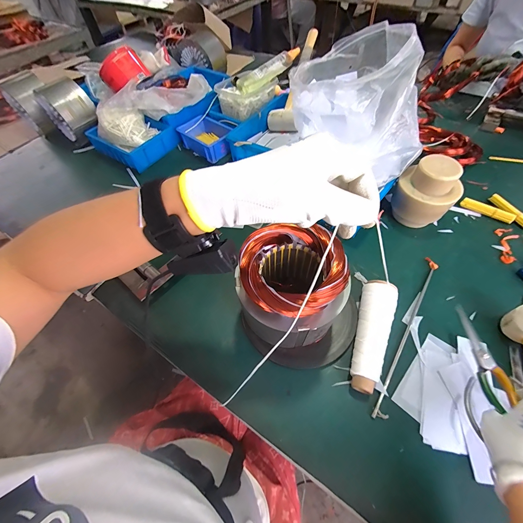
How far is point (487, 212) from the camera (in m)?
0.542
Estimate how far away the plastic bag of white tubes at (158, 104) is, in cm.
67.5
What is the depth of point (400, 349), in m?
0.417
